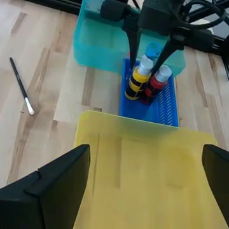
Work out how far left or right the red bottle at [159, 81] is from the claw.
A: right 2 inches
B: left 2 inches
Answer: A
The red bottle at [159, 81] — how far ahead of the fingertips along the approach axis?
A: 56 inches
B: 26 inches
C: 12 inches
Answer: C
